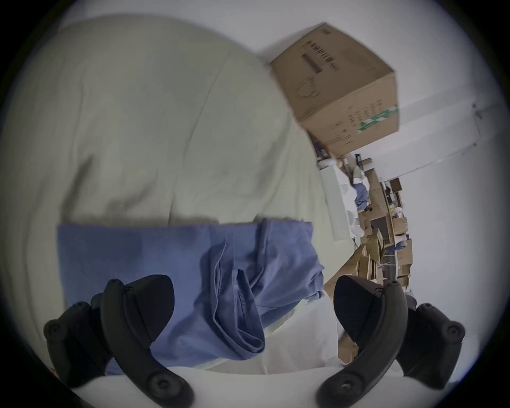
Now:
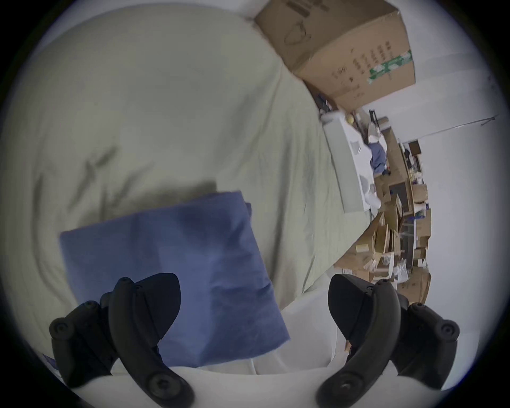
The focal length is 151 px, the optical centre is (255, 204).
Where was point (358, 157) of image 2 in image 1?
[346, 196]
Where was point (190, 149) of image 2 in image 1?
[241, 179]
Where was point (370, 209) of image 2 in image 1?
[354, 239]
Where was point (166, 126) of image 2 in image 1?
[224, 157]
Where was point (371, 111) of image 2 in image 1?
[357, 155]
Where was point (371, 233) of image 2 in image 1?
[354, 263]
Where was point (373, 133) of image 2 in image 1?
[358, 175]
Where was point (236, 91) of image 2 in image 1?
[266, 138]
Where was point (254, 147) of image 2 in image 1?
[279, 185]
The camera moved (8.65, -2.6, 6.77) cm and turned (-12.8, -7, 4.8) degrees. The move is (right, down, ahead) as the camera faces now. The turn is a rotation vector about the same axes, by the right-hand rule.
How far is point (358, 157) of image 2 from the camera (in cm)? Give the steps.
In image 1: (346, 196)
Lens distortion: too large to triangulate
Depth ≈ 37.2 cm
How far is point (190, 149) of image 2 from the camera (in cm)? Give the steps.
In image 1: (241, 179)
Lens distortion: too large to triangulate
Depth ≈ 17.9 cm
